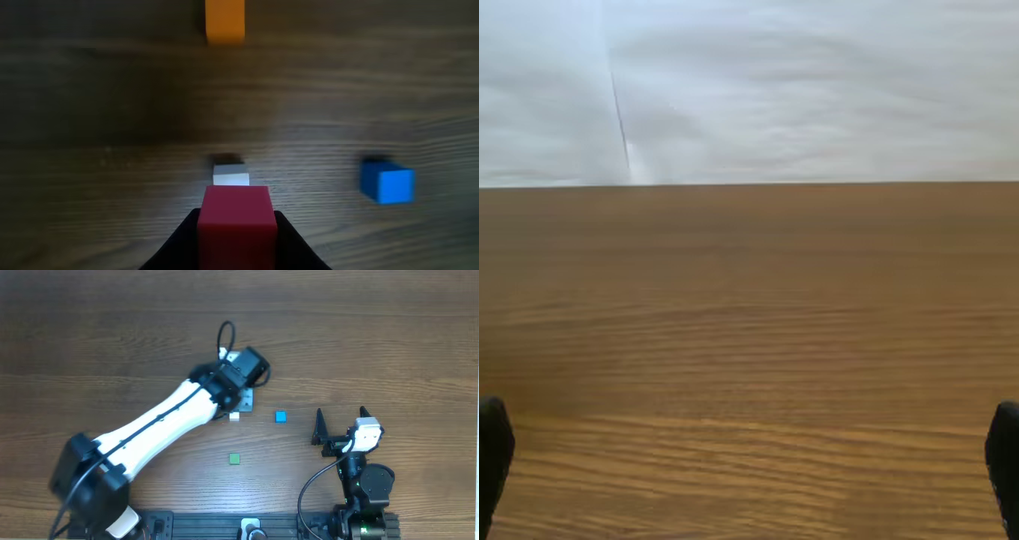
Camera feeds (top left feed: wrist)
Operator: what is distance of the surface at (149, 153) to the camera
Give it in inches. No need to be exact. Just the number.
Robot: 8
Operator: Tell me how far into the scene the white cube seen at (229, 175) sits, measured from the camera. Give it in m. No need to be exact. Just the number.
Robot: 0.18
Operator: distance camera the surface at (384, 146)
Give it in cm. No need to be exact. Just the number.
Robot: 21
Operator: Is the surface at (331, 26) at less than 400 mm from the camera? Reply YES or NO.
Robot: YES
